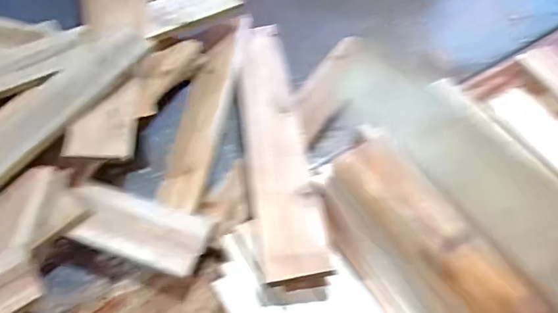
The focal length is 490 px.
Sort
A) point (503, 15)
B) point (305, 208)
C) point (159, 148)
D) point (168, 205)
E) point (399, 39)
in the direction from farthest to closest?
point (399, 39)
point (503, 15)
point (159, 148)
point (168, 205)
point (305, 208)

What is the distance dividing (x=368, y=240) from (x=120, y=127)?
347 millimetres

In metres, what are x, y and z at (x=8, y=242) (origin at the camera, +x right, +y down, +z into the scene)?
(-0.323, 0.103, 0.582)

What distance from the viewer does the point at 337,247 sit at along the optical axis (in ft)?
1.894

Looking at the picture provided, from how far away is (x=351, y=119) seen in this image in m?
0.777

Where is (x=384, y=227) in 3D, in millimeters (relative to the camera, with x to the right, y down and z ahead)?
(125, 84, 578)

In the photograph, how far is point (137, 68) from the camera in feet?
2.232

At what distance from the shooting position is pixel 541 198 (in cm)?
41.9

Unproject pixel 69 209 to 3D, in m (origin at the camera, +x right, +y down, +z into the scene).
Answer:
(-0.266, 0.067, 0.619)

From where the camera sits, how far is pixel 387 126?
788mm

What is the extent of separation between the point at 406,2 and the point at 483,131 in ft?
2.675

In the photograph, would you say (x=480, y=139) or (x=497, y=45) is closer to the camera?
(x=480, y=139)

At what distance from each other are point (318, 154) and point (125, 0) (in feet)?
1.246

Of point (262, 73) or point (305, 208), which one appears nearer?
point (305, 208)

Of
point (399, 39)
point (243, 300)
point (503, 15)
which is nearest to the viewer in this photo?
point (243, 300)

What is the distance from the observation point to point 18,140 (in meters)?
0.658

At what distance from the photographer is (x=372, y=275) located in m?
0.562

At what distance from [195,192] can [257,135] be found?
0.392 feet

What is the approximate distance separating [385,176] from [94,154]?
366 mm

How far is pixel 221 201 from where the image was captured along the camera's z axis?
0.658m

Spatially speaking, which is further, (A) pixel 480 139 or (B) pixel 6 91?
(B) pixel 6 91

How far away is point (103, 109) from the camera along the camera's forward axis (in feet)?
2.106

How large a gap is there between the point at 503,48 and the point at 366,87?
0.468m
